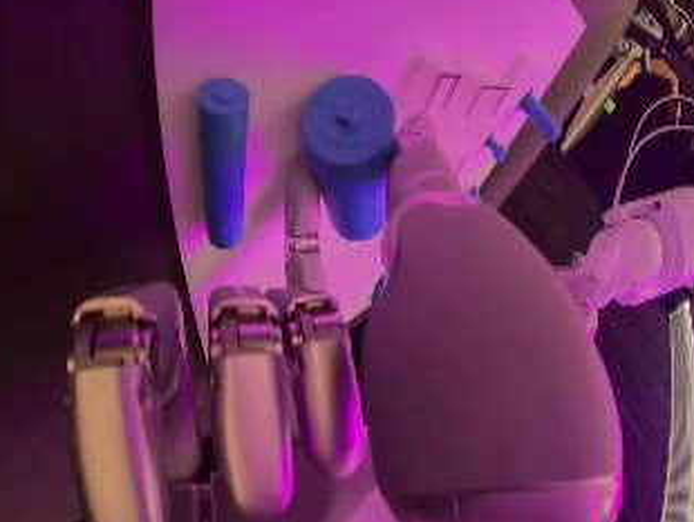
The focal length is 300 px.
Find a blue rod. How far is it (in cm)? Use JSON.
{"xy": [220, 160], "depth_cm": 7.9}
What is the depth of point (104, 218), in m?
0.078
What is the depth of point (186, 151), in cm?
8.4
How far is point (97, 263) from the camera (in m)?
0.085
